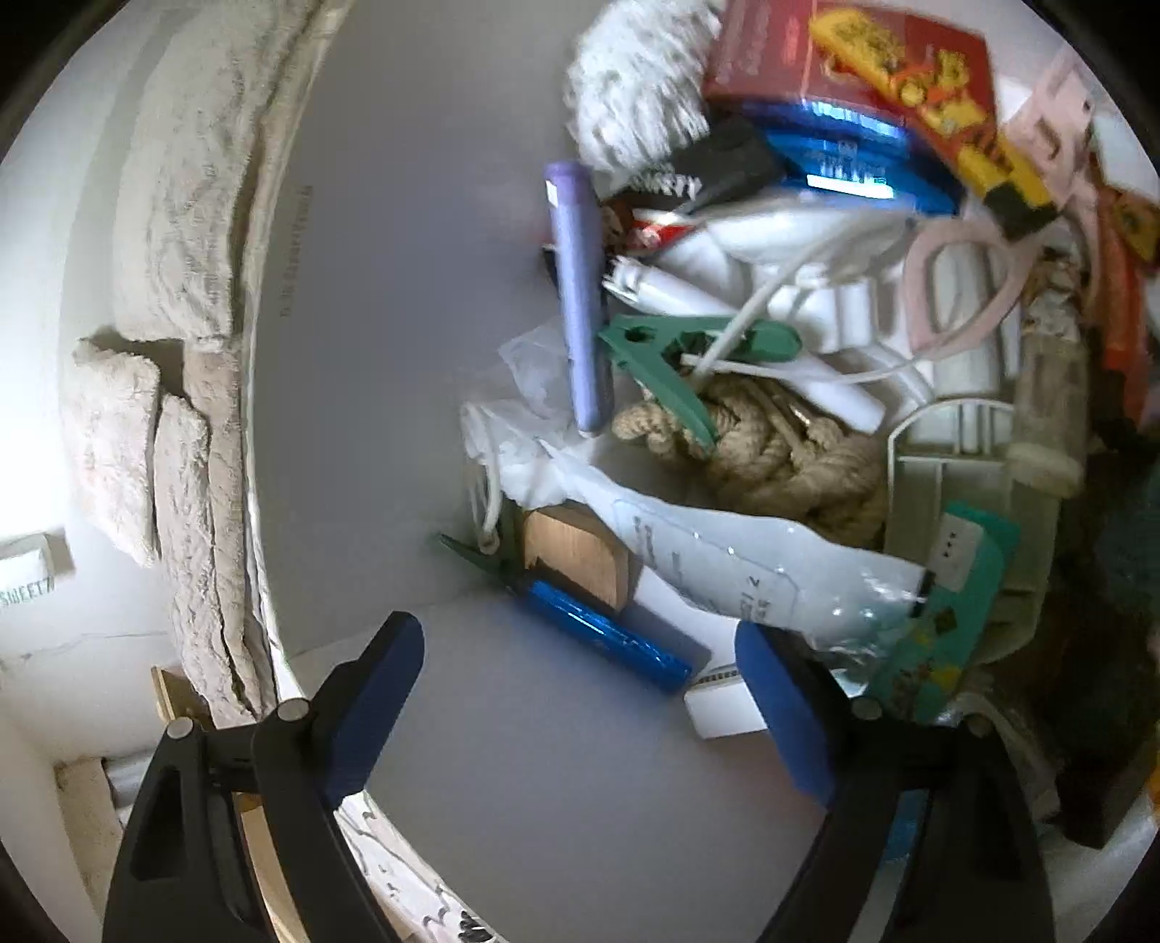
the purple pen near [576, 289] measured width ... 0.4 in
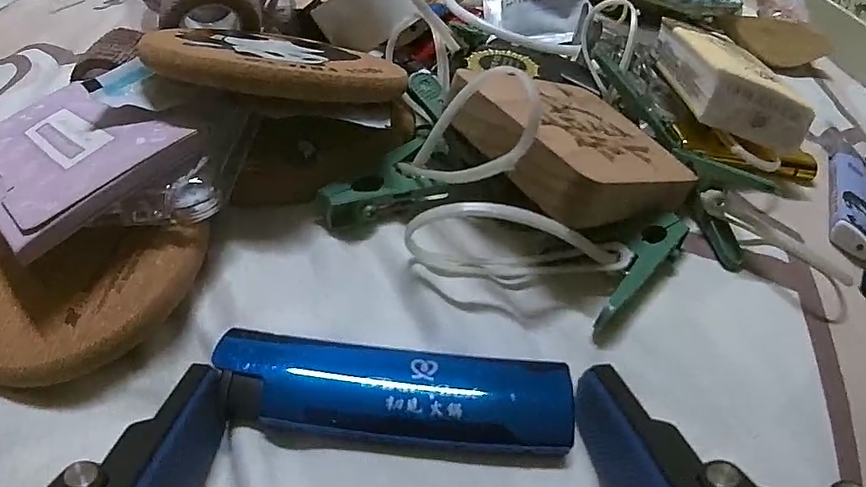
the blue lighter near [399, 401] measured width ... 0.8 in
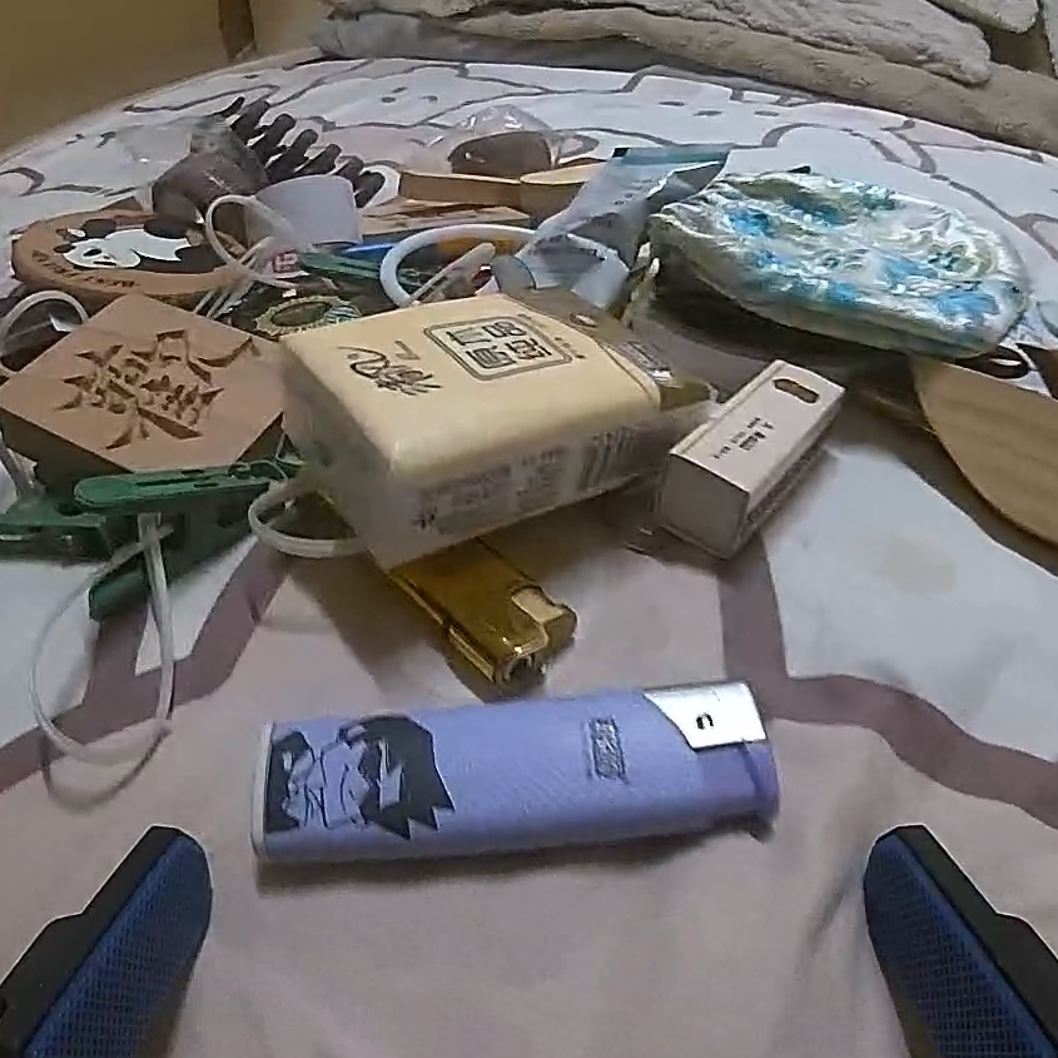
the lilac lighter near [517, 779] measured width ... 0.9 in
